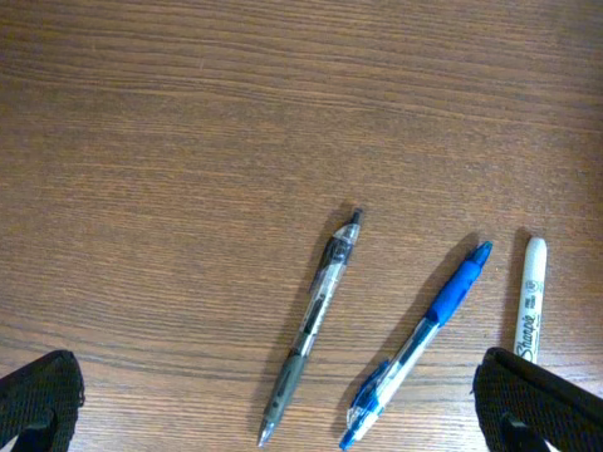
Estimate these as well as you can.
Q: left/right + up/down from the gripper's centerline to the blue pen located at column 380, row 387
[centimeters] Format: JSON Positive means left and down.
A: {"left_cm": -5.5, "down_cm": 11.0}
Q: After a 15 cm push forward along its pointing axis, is the end effector still shy of the blue pen located at column 380, row 387? Format: JSON
A: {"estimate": false}
Q: Sideways move to line up with the grey pen located at column 336, row 258, please. [centimeters] Format: JSON Use signs: + is left.
A: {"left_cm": -3.0}
